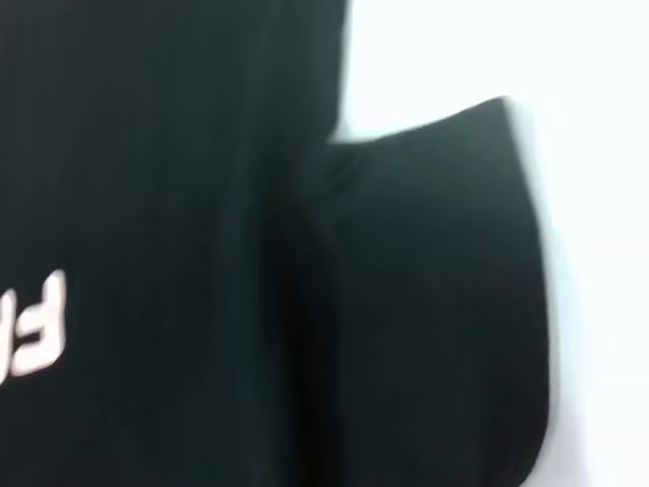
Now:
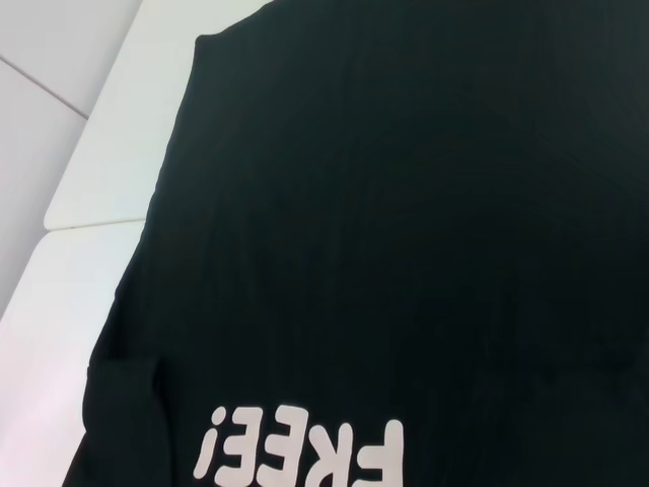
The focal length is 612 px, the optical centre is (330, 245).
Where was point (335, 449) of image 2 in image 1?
out of view
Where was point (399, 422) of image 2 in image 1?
[61, 271]
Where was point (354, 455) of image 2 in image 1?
[16, 322]
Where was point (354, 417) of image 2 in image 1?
[14, 283]
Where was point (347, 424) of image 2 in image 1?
[11, 289]
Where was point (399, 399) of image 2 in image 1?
[58, 250]
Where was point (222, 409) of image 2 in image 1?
out of view
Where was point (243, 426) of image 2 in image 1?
out of view
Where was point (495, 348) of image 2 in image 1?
[148, 170]
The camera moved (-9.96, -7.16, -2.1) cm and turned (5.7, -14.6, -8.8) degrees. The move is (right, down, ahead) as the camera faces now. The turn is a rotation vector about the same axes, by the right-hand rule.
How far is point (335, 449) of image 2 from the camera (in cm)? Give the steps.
In image 1: out of view, so can't triangulate
Depth by eye ≈ 38.3 cm
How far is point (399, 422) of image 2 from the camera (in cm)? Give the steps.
In image 1: (61, 271)
Lens distortion: small
With the camera's turn undone = (61, 271) rotated by (-5.7, 14.6, 8.8) degrees = (225, 301)
Shift in x = 225 − 399 = -174 px
Pixels from centre = 225 − 330 = -105 px
Depth = (focal length × move right − pixels from centre × move ahead) ÷ shift = (612 × (-9.96) − (-105) × (-2.1)) ÷ (-174) = (-6095.52 − 220.5) ÷ (-174) = -6316.02 ÷ (-174) = 36.3 cm
